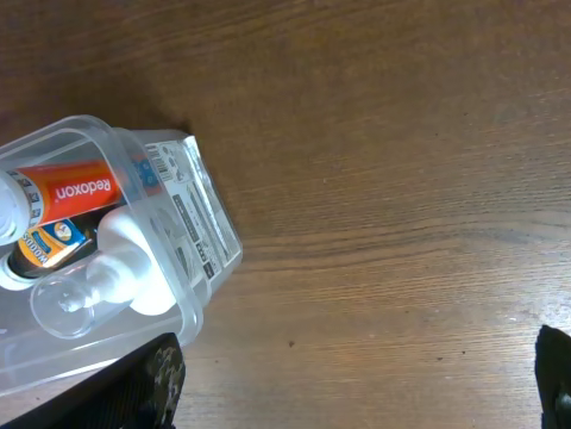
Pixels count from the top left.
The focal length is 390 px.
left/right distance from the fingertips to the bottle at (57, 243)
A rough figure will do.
Left: 21 cm.
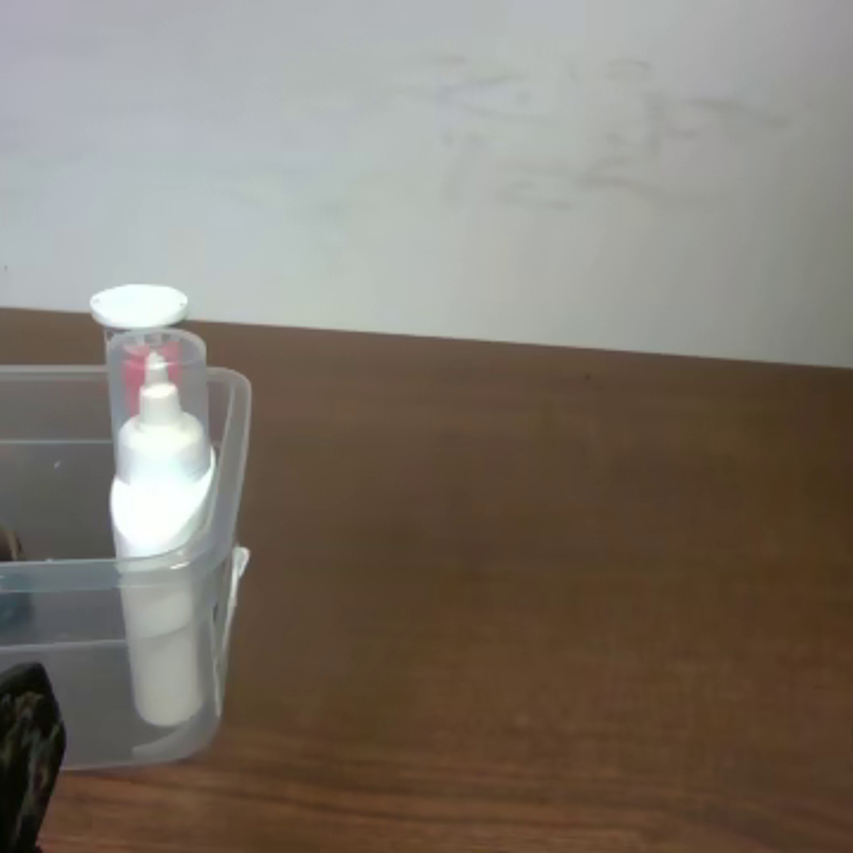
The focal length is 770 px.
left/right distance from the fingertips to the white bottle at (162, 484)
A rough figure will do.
Left: 8 cm.
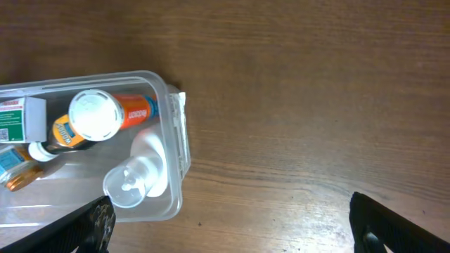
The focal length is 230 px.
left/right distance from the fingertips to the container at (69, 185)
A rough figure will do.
Left: 22 cm.
